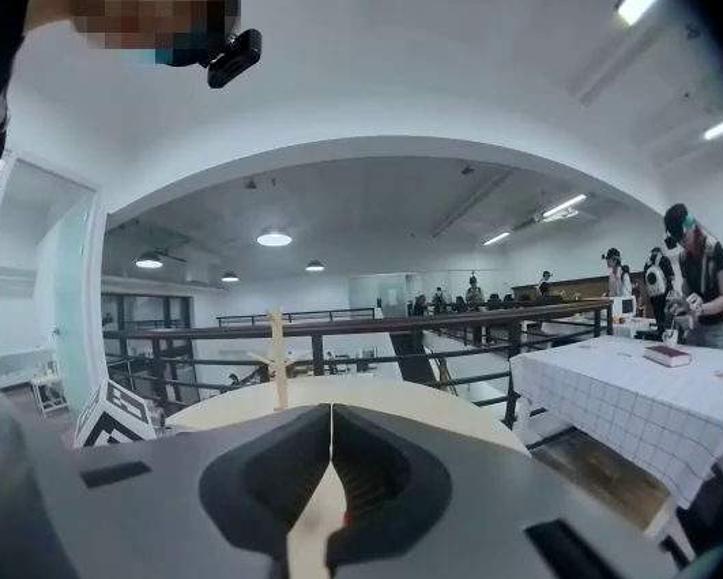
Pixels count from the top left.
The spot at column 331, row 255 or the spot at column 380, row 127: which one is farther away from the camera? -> The spot at column 331, row 255
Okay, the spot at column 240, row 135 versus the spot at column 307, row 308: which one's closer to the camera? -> The spot at column 240, row 135
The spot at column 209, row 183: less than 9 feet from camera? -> Yes
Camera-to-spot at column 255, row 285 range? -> 20.1 feet
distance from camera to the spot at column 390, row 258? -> 20.0 feet
